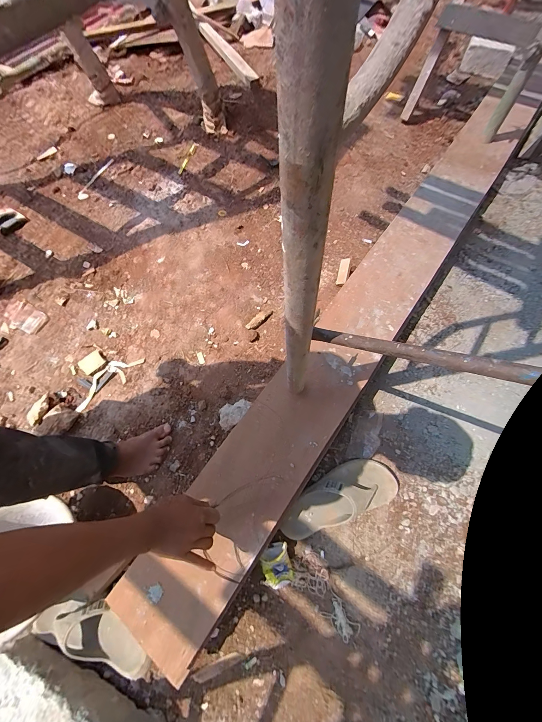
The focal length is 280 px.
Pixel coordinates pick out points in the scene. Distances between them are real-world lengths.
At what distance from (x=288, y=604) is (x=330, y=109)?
0.863 metres

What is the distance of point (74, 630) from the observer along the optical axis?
631 millimetres

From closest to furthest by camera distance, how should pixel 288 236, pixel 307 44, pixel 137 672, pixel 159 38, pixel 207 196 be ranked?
pixel 307 44
pixel 288 236
pixel 137 672
pixel 207 196
pixel 159 38

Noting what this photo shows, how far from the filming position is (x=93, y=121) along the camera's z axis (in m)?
1.394

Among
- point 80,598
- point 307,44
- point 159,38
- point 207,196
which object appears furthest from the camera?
point 159,38

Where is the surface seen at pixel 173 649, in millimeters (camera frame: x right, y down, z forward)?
(-177, 527, 516)

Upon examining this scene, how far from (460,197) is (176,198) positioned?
1.025 meters

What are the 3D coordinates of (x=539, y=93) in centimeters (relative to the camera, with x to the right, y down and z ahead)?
(104.6, -104.4, 110.4)

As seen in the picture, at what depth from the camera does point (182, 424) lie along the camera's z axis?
0.815 meters

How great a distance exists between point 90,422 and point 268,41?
6.908 feet

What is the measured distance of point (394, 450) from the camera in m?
0.759

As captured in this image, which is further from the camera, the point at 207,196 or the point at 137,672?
the point at 207,196

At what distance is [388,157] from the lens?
46.80 inches

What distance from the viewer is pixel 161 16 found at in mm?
951

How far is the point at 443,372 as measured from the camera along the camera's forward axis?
83.4cm

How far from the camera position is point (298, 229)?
0.238m

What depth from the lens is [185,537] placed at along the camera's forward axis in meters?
0.459

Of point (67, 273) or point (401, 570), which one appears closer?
point (401, 570)

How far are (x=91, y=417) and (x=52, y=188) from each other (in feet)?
3.414

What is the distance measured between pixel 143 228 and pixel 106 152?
0.563m

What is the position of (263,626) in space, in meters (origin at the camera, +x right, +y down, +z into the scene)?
(-0.016, 0.601, 0.639)

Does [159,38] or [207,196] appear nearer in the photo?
[207,196]

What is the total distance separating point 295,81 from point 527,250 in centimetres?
122.3
